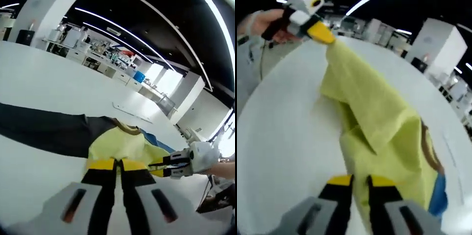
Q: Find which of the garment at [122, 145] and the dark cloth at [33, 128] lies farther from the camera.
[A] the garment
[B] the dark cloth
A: [A]
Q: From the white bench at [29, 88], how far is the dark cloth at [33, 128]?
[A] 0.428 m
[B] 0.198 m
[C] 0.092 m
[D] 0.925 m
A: [B]
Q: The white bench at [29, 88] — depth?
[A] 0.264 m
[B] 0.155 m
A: [A]
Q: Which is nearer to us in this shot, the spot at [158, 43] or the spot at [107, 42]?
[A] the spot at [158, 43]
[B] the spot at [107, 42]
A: [A]
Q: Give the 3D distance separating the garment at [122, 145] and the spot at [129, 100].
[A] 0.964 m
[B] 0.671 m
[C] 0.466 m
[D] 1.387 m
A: [C]
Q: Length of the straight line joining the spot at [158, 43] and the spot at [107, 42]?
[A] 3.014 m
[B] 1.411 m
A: [A]
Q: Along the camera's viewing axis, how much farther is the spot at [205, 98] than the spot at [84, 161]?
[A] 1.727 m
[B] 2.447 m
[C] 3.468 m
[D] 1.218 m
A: [C]
